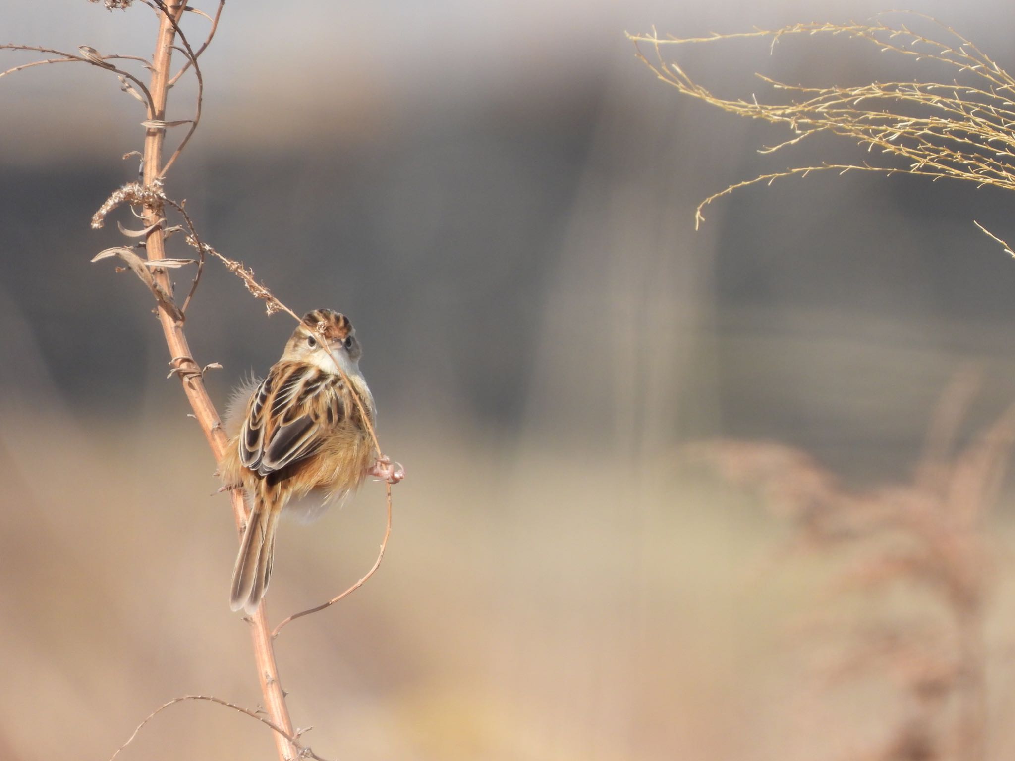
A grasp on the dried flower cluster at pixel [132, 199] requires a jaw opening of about 0.7 cm.
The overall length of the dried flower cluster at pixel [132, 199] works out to 2.4 cm.
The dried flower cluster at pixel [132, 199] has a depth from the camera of 34.0 cm.
